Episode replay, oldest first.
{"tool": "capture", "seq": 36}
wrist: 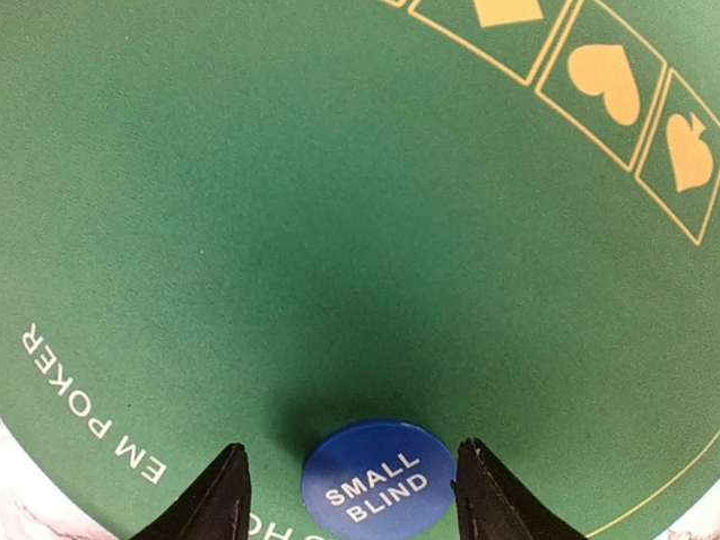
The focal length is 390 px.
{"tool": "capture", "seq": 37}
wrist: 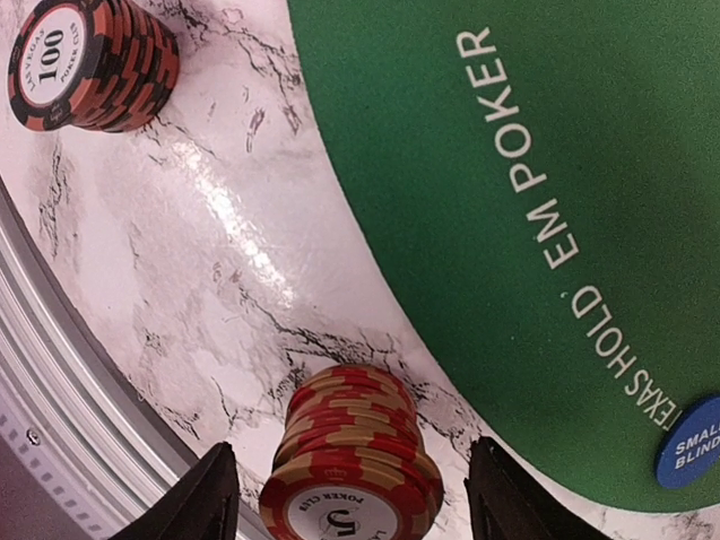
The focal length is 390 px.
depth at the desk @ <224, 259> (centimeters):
11.3
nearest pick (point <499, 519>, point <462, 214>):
point <499, 519>
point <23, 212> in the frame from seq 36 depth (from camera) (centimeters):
9.8
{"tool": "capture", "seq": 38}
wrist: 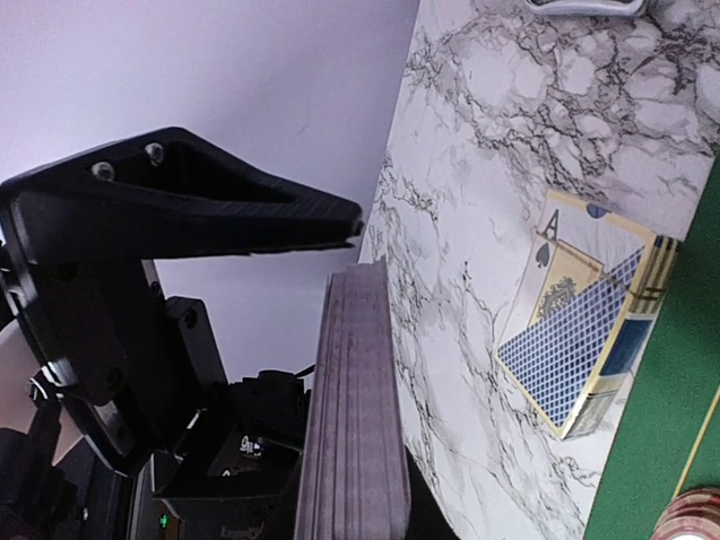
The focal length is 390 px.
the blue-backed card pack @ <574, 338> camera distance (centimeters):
13.8
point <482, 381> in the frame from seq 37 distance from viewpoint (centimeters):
11.4
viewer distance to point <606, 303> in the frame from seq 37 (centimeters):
10.5
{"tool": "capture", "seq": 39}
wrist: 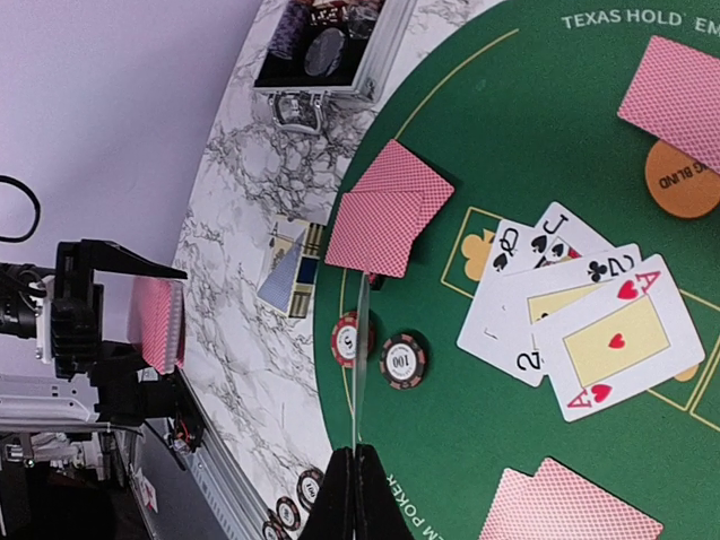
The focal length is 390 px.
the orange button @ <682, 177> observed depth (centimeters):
15.7
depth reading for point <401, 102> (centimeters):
30.9
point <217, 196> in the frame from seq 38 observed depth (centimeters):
10.4
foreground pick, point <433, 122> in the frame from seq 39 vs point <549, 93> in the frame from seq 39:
point <549, 93> in the frame from seq 39
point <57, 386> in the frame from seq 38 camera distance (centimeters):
9.5
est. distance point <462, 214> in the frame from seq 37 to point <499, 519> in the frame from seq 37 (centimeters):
7.8
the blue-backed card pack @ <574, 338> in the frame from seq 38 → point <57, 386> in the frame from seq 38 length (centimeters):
18.8
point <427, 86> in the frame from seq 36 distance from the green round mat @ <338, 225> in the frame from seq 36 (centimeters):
4.7
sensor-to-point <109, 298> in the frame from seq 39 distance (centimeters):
64.7
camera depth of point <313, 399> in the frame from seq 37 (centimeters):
10.1
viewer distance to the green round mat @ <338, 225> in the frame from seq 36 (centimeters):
10.3
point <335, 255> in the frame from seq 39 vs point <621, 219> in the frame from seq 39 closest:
point <621, 219> in the frame from seq 39
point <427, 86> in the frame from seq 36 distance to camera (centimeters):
10.1
